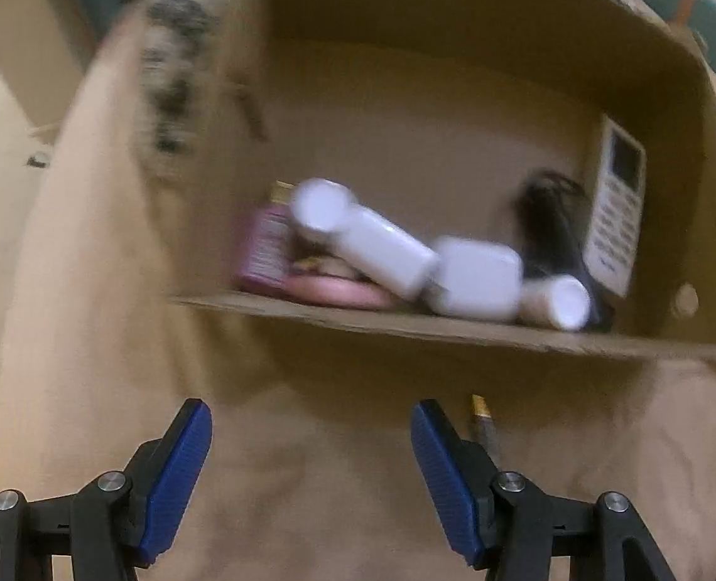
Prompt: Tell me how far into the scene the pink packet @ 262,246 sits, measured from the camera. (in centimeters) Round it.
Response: 18 centimeters

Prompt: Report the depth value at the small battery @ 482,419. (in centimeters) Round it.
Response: 19 centimeters

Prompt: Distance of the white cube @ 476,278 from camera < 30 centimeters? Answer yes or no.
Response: Yes

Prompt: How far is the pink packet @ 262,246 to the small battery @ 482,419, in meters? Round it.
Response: 0.14 meters

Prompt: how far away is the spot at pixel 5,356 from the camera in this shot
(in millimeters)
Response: 165 millimeters

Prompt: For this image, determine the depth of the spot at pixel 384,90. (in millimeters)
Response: 219 millimeters

